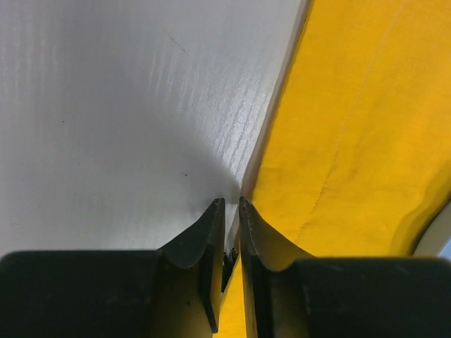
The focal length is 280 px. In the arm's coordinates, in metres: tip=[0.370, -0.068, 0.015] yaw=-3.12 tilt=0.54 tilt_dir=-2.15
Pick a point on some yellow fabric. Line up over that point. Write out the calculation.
Yellow fabric: at (354, 175)
Where the gripper would land: (230, 204)
Gap right in the image ≈ 0.077 m
Gap up in the image ≈ 0.006 m
Image right, in the arm's axes = (cos(yaw), sin(yaw)) = (cos(-3.12), sin(-3.12)) = (-1.000, -0.022)
Image up, in the arm's axes = (-sin(yaw), cos(yaw)) = (0.022, -1.000)
Move = gap right · image right + gap up · image up = 0.077 · (-1.000, -0.022) + 0.006 · (0.022, -1.000) = (-0.077, -0.008) m
Goal = tip + move = (0.370, -0.068) + (-0.077, -0.008) = (0.293, -0.076) m
Distance to move = √((-0.077)² + (-0.008)²) = 0.077 m
Lined up already (within 0.02 m)? 0.077 ≥ 0.02, so no
